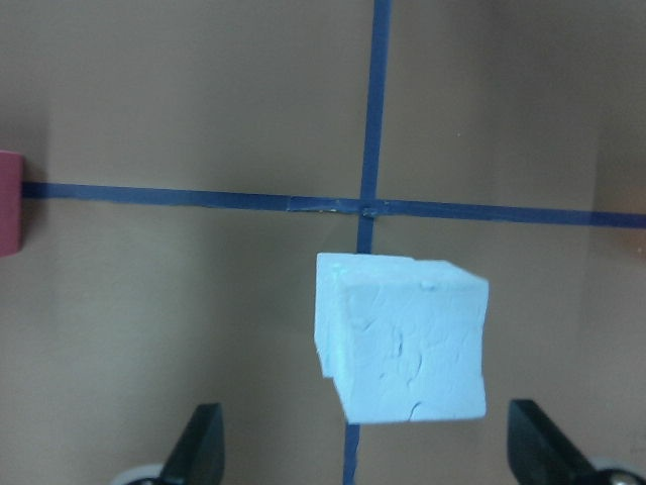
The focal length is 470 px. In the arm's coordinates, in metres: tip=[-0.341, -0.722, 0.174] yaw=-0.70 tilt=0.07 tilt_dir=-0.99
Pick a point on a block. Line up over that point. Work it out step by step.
Block: at (10, 161)
Going straight down, the gripper lands at: (345, 357)
Error right in the image ≈ -0.197 m
Error up in the image ≈ 0.094 m
Image right, in the arm's axes = (cos(yaw), sin(yaw)) = (cos(-0.70), sin(-0.70)) = (0.765, -0.644)
Image up, in the arm's axes = (-sin(yaw), cos(yaw)) = (0.644, 0.765)
Move = error right * image right + error up * image up = -0.197 * (0.765, -0.644) + 0.094 * (0.644, 0.765) = (-0.090, 0.199) m
New position = tip + move = (-0.341, -0.722) + (-0.090, 0.199) = (-0.431, -0.523) m
Distance to move = sqrt((-0.090)^2 + 0.199^2) = 0.218 m
Lined up to begin with (within 0.02 m)? 0.218 >= 0.02, so no
